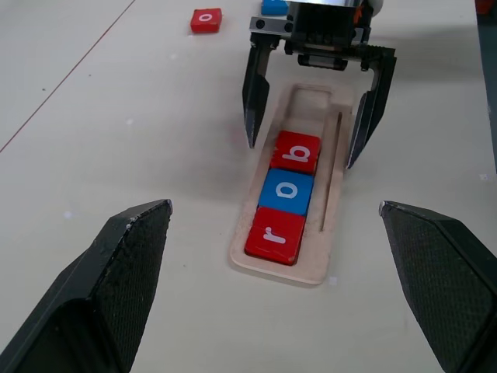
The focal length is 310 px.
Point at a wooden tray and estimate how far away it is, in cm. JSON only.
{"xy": [307, 110], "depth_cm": 24.3}
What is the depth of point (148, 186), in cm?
21.5
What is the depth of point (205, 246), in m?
0.19
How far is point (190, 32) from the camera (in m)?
0.32
